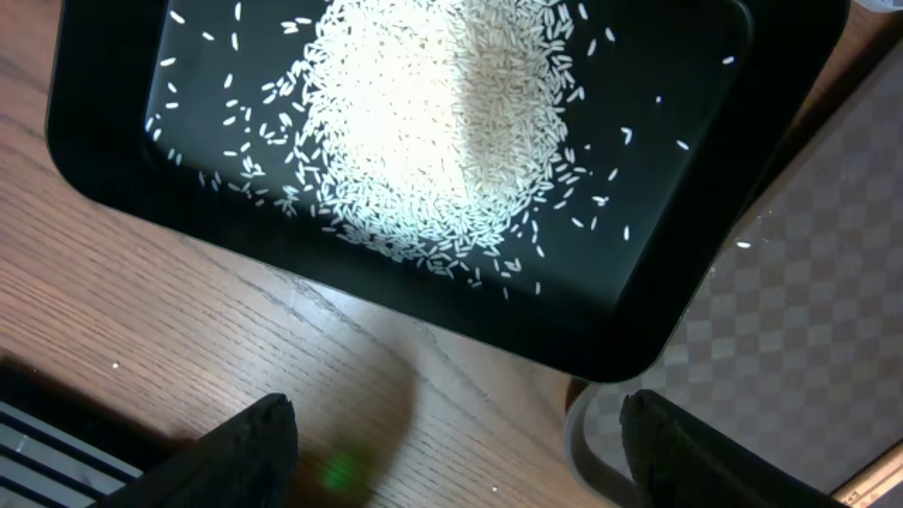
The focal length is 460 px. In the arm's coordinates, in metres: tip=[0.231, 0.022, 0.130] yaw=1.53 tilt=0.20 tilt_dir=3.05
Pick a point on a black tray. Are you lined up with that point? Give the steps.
Black tray: pixel (594, 329)
Spot straight below the gripper: (450, 253)
Gap right in the image ≈ 0.075 m
Gap up in the image ≈ -0.040 m
Image right, in the arm's axes = (cos(yaw), sin(yaw)) = (cos(1.53), sin(1.53)) = (0.041, 0.999)
Image up, in the arm's axes = (-sin(yaw), cos(yaw)) = (-0.999, 0.041)
Move = gap right × image right + gap up × image up = 0.075 × (0.041, 0.999) + (-0.040) × (-0.999, 0.041) = (0.043, 0.073) m
New position = tip + move = (0.231, 0.022) + (0.043, 0.073) = (0.274, 0.095) m
Length of the move = √(0.043² + 0.073²) = 0.085 m
Lined up (within 0.02 m)? 0.085 ≥ 0.02, so no
